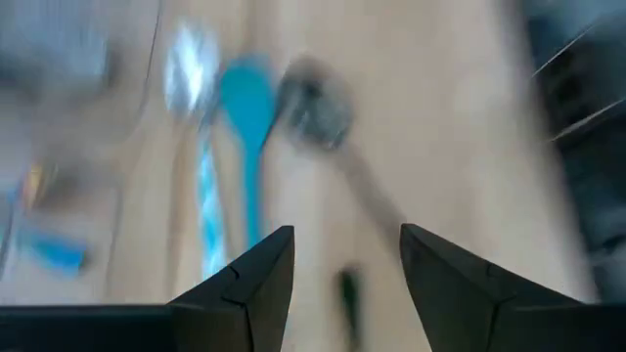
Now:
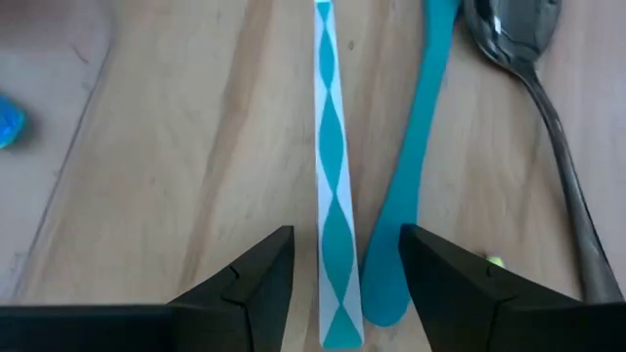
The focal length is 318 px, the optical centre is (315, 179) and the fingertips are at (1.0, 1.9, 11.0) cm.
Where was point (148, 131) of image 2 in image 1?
[141, 249]
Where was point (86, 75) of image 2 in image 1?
[110, 224]
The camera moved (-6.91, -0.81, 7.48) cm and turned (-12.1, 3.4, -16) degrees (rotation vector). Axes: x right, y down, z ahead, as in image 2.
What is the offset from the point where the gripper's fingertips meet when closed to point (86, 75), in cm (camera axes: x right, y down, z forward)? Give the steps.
In image 1: (110, 224)
Lens distortion: too large to triangulate
Depth ≈ 11.6 cm
Right of the camera = (x - centre x) × depth / focal length = (86 - 315) × 11.6 / 318 = -8.4 cm
Down from the camera = (y - centre y) × depth / focal length = (75 - 179) × 11.6 / 318 = -3.8 cm
From the fingertips = (right, down, depth) - fingertips = (-8.4, -3.8, 11.6) - (1.0, 1.9, 11.0) = (-9.4, -5.7, 0.6) cm
Between the fingers? no
